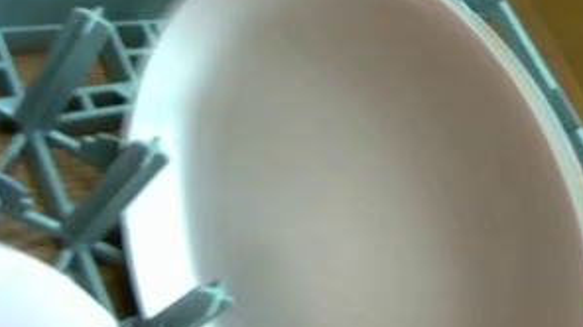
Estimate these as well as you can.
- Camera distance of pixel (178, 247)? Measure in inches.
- 11.1 inches
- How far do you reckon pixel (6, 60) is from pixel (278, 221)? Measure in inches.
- 5.2 inches
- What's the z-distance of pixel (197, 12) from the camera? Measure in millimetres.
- 257 millimetres
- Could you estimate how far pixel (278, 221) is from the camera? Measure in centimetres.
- 26.5 centimetres
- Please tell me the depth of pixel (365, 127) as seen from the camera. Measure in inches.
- 9.5 inches
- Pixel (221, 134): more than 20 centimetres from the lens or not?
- yes
